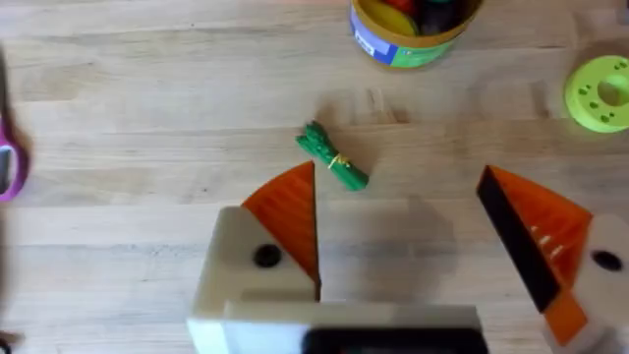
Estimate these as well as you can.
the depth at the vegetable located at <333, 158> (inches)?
16.6 in.

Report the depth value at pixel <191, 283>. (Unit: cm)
41.9 cm.

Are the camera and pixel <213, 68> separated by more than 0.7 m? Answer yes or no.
No.

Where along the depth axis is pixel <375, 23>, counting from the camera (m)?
0.402 m.

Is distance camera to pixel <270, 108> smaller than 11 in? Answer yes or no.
No.

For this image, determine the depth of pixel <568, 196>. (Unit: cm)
42.0 cm.

